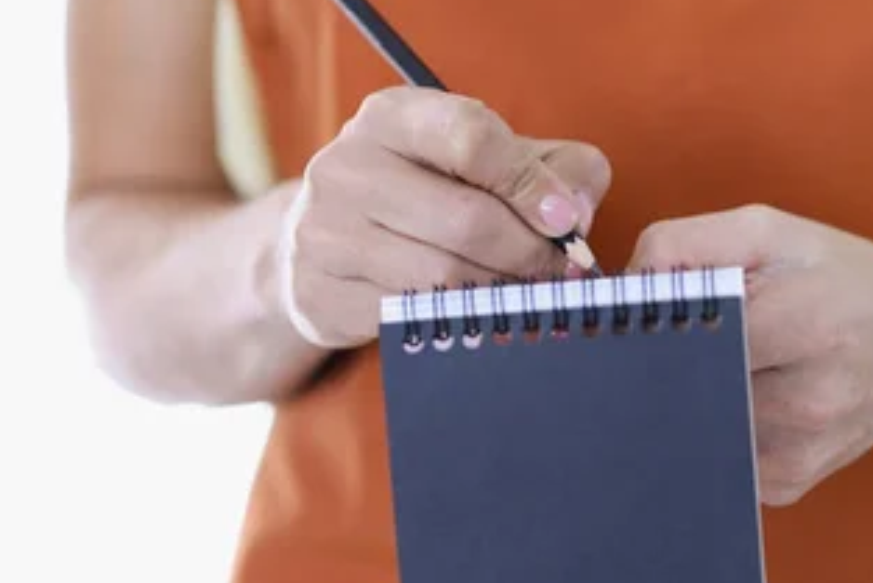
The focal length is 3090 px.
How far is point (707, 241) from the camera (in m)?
0.909
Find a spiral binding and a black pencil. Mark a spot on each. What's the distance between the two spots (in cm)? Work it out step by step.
Spiral binding: pixel (559, 308), depth ≈ 86.6 cm
Black pencil: pixel (386, 40), depth ≈ 93.5 cm
Offset in the image plane ≈ 9.6 cm
Depth offset = 93.5 − 86.6 = 6.9 cm
Distance = √(offset in the image plane² + depth offset²) = √(9.6² + 6.9²) = 11.8 cm
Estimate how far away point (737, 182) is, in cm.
103.1
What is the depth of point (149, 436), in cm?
156.8
